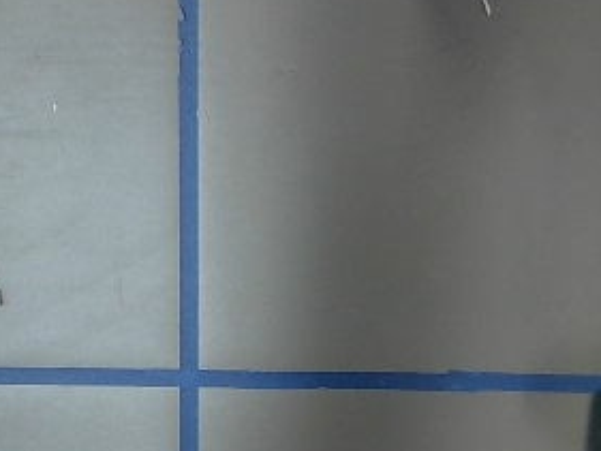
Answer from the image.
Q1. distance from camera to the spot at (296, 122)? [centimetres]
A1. Approximately 50.8cm.

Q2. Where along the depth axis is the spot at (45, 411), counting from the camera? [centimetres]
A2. Approximately 53.7cm.

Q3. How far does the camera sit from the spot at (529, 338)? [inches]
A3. Approximately 21.1in.

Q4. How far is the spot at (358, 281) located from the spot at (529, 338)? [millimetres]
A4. Approximately 94mm.

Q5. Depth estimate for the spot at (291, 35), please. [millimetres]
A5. Approximately 498mm.

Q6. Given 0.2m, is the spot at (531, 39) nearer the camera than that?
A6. No.

